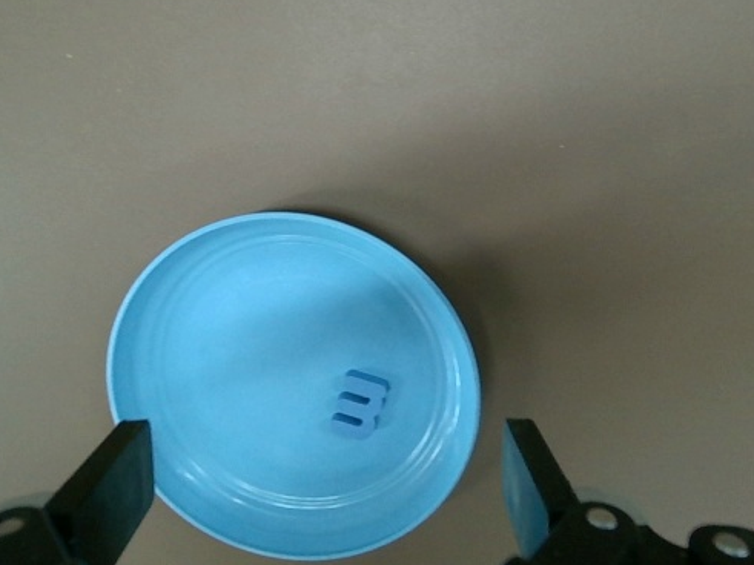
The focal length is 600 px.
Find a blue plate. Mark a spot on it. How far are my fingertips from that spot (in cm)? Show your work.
Where the fingertips would meet: at (329, 432), depth ≈ 16.4 cm
Blue plate: at (295, 363), depth ≈ 32.4 cm
Forward = object depth - fingertip depth = 32.4 - 16.4 = 16.0 cm
Right of the fingertips ≈ -2.9 cm
Down from the fingertips ≈ 2.2 cm
Distance = √(forward² + right² + down²) = √(16.0² + (-2.9)² + 2.2²) = 16.4 cm
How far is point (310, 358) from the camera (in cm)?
32.2
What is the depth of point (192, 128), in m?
0.312
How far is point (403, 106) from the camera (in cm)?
29.9
